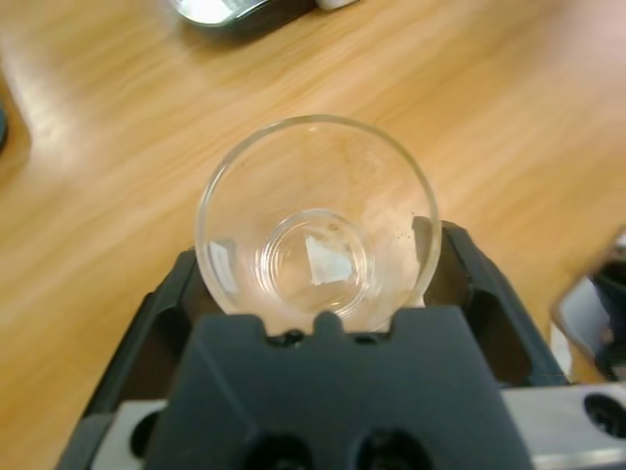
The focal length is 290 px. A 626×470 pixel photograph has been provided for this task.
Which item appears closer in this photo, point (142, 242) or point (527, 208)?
point (142, 242)

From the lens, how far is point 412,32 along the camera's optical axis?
23.0 cm

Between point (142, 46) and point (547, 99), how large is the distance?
315mm

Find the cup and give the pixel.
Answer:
(315, 230)

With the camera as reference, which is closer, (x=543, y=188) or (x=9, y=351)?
(x=9, y=351)

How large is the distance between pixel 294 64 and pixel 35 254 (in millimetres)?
220

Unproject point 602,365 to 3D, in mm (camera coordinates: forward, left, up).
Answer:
(183, -183, -72)

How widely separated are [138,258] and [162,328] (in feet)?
0.438

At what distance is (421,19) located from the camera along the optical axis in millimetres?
233

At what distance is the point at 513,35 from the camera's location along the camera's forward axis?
0.238 meters

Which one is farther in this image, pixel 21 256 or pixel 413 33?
pixel 413 33

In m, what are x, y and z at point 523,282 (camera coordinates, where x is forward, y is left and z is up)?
(0.205, -0.144, -0.020)

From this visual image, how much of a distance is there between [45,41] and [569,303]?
0.420 metres

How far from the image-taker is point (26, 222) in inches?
7.29

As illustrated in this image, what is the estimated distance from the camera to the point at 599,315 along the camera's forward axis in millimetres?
190

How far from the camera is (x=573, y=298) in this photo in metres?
0.194

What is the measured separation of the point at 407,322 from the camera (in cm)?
5.3

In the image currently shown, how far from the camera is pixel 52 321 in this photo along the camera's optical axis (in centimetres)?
17.7
